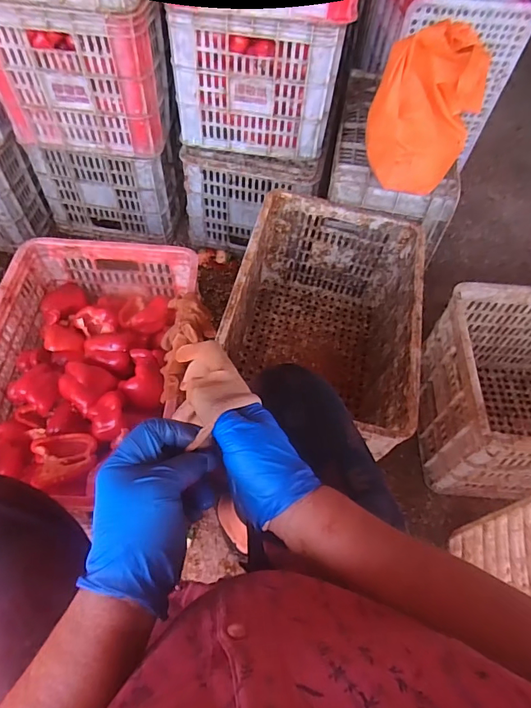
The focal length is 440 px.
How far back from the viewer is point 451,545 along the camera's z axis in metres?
0.85

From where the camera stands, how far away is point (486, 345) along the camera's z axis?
103.7cm

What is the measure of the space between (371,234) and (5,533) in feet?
2.85

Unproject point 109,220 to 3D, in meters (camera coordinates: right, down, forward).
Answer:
(-0.438, -0.373, 1.223)

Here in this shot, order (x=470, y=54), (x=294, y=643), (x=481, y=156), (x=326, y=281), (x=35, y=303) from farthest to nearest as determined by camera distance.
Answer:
(x=481, y=156) > (x=326, y=281) > (x=35, y=303) > (x=470, y=54) > (x=294, y=643)

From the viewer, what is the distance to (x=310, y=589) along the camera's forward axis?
0.965 ft

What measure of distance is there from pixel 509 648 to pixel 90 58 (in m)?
1.08

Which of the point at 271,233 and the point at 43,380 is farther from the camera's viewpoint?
the point at 271,233

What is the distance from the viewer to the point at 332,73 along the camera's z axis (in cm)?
89.4

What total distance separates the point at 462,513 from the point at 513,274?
706 millimetres

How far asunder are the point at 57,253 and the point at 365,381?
734 mm

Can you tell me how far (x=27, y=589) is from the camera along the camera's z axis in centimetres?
40.8

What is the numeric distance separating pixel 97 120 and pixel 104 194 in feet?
0.70

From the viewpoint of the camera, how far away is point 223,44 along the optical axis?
86.6cm

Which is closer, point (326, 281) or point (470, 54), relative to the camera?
point (470, 54)

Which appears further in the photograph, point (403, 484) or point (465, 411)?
point (403, 484)

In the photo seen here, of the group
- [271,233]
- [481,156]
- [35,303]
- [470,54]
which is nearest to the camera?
[470,54]

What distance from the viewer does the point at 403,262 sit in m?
1.03

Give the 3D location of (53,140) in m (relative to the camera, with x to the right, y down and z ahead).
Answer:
(-0.493, -0.496, 1.014)

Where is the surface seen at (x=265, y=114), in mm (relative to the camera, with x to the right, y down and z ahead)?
(-1, -537, 979)

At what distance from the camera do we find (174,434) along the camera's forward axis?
0.34 meters

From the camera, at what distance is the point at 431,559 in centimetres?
30.5

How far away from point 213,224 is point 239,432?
3.151ft
